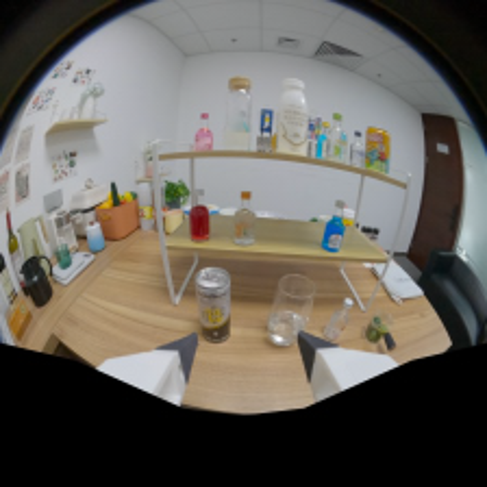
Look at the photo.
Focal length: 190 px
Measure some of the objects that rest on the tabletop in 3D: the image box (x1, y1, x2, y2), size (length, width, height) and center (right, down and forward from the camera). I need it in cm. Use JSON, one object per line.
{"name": "beverage can", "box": [196, 267, 230, 344], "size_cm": [4.9, 4.2, 14.8], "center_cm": [-4.8, 11.9, 30.3]}
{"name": "clear drinking glass", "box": [267, 274, 315, 346], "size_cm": [6.7, 6.5, 13.4], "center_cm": [8.1, 12.9, 31.3]}

